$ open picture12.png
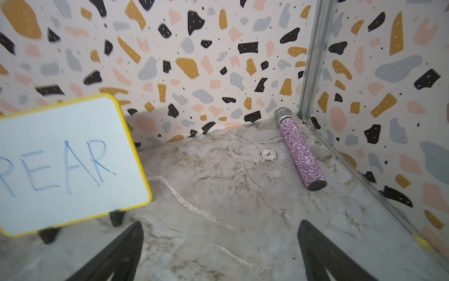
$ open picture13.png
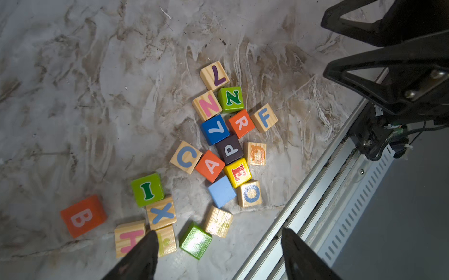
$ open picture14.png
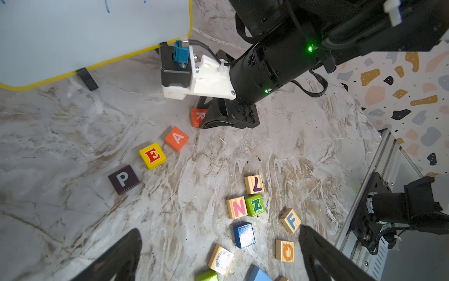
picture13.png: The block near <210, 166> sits 8.1 inches from the camera.
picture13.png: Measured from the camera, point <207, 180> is 8.6 inches away.
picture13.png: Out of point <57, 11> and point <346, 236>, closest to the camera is point <57, 11>.
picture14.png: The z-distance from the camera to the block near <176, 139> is 10.4 inches.
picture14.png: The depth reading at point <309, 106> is 17.1 inches.
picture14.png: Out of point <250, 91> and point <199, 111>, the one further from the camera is point <199, 111>.
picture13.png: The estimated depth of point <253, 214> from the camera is 9.2 inches.
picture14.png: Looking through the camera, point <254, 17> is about 5.8 inches away.
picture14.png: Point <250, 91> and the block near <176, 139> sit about 5.5 inches from each other.
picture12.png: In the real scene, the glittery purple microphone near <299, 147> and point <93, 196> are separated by 17.0 inches, point to point.
